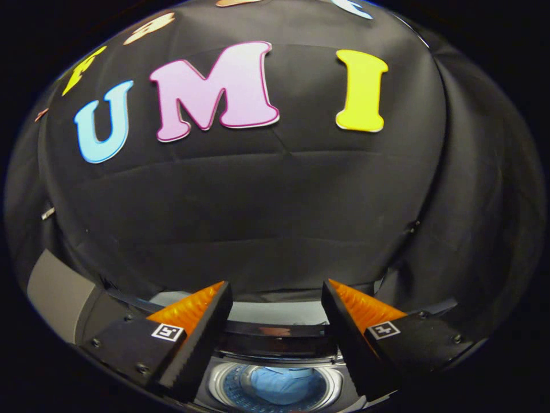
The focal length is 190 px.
Which has the larger distance to the camera, point (150,264) or point (203,201)?
Answer: Point (150,264)
Is the distance from the camera to point (263,263) smaller than the distance from the camera to point (158,174)? Return a boolean.
Answer: False
What depth would a depth sensor at the camera report for point (417,223) (inches)?
Answer: About 25.3 inches
between point (234,165) and point (208,271) which is further from camera
Answer: Point (208,271)
How far apart, point to point, are point (203,201) and point (208,271) (inches)?
Answer: About 15.1 inches
